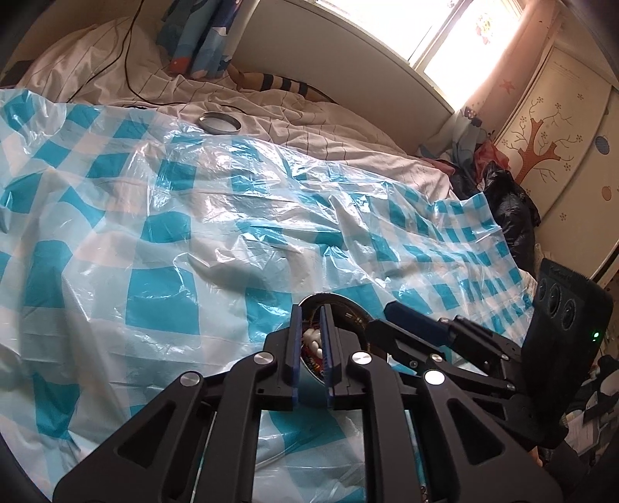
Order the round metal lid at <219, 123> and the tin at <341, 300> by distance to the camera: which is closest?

That's the tin.

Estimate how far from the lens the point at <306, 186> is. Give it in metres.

About 0.449m.

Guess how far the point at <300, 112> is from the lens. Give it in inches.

Looks like 25.0in.

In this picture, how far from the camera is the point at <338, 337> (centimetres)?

The depth is 9.5cm.

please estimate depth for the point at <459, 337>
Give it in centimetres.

14.2cm.

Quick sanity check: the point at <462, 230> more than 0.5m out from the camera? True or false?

True

